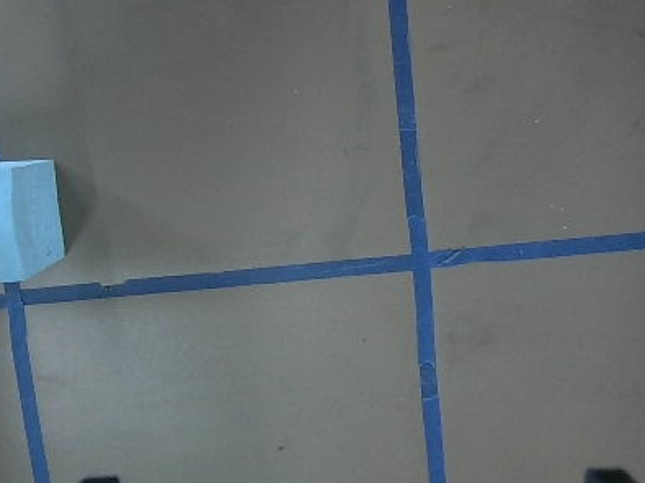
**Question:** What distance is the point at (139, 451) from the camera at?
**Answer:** Estimated at 0.472 m.

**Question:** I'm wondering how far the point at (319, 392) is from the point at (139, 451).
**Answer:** Looks like 0.119 m.

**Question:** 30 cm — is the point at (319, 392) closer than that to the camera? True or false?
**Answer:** false

